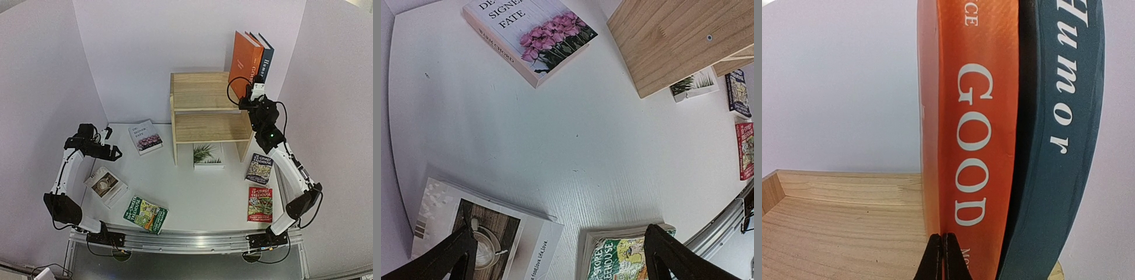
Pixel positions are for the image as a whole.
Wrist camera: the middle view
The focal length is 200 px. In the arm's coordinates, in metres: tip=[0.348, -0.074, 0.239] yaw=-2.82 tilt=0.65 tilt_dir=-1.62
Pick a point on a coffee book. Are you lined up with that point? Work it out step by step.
Coffee book: pixel (491, 233)
Where the gripper would land if lowered straight down: (524, 190)
Error right in the picture ≈ -0.054 m
Error up in the picture ≈ -0.062 m
Picture right, in the arm's axes = (cos(yaw), sin(yaw)) = (cos(-2.82), sin(-2.82)) = (-0.949, -0.316)
Picture up, in the arm's axes = (-sin(yaw), cos(yaw)) = (0.316, -0.949)
Move = error right × picture right + error up × picture up = -0.054 × (-0.949, -0.316) + (-0.062) × (0.316, -0.949) = (0.032, 0.076) m
New position = tip + move = (0.348, -0.074) + (0.032, 0.076) = (0.380, 0.002) m
Distance to move = √(0.032² + 0.076²) = 0.082 m
Lined up (within 0.02 m)? 0.082 ≥ 0.02, so no
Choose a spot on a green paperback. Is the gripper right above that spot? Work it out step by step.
Green paperback: pixel (620, 256)
Where the gripper would land if lowered straight down: (524, 190)
Error right in the picture ≈ 0.169 m
Error up in the picture ≈ -0.132 m
Picture right, in the arm's axes = (cos(yaw), sin(yaw)) = (cos(-2.82), sin(-2.82)) = (-0.949, -0.316)
Picture up, in the arm's axes = (-sin(yaw), cos(yaw)) = (0.316, -0.949)
Move = error right × picture right + error up × picture up = 0.169 × (-0.949, -0.316) + (-0.132) × (0.316, -0.949) = (-0.202, 0.072) m
New position = tip + move = (0.348, -0.074) + (-0.202, 0.072) = (0.146, -0.002) m
Distance to move = √((-0.202)² + 0.072²) = 0.214 m
Lined up (within 0.02 m)? 0.214 ≥ 0.02, so no
